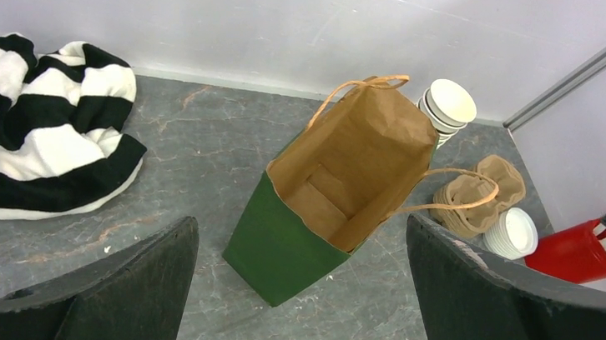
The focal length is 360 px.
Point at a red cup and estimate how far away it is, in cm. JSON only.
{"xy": [571, 257], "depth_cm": 67.0}
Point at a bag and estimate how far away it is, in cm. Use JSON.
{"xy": [342, 177], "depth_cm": 59.7}
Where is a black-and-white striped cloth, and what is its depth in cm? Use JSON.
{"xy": [42, 160], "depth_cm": 43.5}
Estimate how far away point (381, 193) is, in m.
0.521
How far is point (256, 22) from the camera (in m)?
0.614
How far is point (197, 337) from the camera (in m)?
0.480
